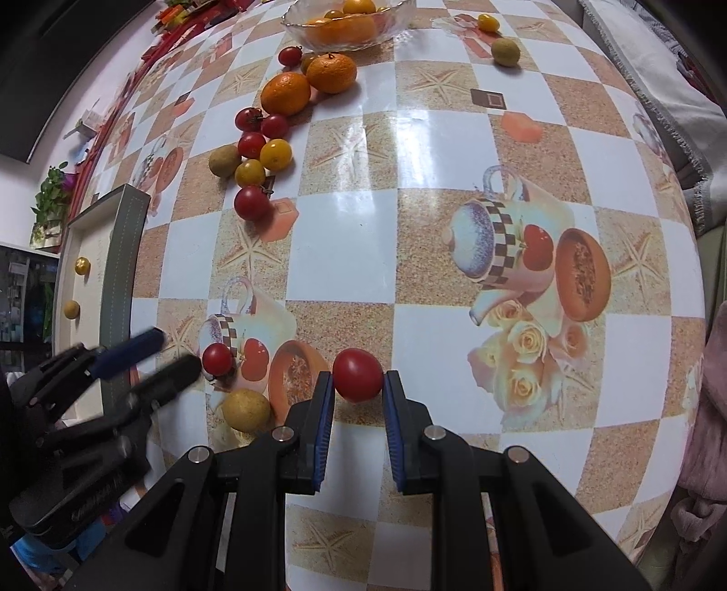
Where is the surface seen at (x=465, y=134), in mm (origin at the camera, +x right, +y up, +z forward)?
(69, 110, 141)

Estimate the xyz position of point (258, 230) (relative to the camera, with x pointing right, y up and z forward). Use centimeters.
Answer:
(-6.4, 5.2, 16.9)

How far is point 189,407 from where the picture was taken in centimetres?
17.3

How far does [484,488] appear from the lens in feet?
0.202

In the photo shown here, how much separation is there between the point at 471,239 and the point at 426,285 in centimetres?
3.5

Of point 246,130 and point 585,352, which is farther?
point 246,130

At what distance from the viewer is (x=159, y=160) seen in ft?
0.705

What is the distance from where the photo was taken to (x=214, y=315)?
0.172 m

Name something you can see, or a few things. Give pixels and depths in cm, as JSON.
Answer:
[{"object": "yellow-green fruit", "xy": [245, 410], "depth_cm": 13.7}]

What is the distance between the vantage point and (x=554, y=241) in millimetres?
124

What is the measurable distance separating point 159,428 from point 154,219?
190mm

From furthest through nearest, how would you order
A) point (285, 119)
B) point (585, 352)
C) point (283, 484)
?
point (285, 119), point (585, 352), point (283, 484)

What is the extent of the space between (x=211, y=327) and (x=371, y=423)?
0.121 metres

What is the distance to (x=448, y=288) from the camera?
137 millimetres

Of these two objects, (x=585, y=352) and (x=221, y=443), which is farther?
(x=221, y=443)

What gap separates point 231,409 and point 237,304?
0.066 m

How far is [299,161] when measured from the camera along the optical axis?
6.56 inches

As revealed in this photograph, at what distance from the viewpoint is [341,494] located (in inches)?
5.57
